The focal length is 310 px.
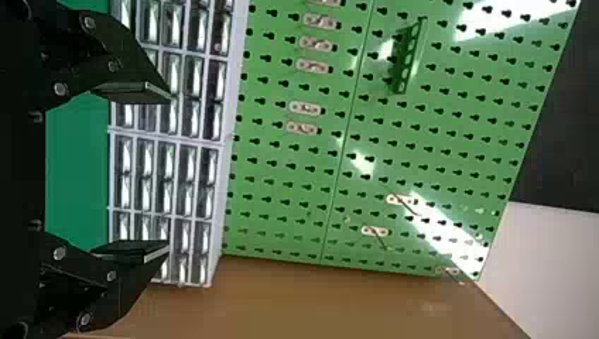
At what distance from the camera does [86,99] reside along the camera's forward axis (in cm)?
56.6

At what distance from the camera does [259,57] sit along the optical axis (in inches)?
29.33

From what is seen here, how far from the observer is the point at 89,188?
0.61 meters

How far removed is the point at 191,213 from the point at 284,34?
475 millimetres

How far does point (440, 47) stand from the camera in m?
0.77

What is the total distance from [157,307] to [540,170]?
1179mm

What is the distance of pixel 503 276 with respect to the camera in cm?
109.9

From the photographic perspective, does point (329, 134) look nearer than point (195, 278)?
No

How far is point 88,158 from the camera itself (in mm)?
591

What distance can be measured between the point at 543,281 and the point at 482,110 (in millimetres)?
767

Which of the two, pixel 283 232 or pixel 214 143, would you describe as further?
pixel 283 232

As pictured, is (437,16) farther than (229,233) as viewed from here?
No

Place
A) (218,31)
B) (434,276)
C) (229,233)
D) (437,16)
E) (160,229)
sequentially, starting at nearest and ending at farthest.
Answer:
(218,31) → (160,229) → (437,16) → (229,233) → (434,276)

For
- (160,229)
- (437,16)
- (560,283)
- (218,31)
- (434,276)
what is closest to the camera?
(218,31)

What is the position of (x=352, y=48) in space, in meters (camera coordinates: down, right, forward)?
(-0.306, 0.127, 0.752)

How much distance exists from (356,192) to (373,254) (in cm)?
20.9

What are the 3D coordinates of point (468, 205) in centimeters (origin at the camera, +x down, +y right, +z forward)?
(9.7, 48.8, 88.6)

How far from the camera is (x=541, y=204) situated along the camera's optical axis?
3.321 feet

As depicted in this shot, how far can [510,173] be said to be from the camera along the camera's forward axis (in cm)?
86.5

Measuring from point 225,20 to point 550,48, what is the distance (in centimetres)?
81.1

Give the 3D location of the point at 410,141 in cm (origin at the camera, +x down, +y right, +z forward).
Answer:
(-8.2, 29.4, 82.2)

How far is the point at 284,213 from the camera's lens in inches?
33.84

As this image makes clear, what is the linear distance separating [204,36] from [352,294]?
0.72m
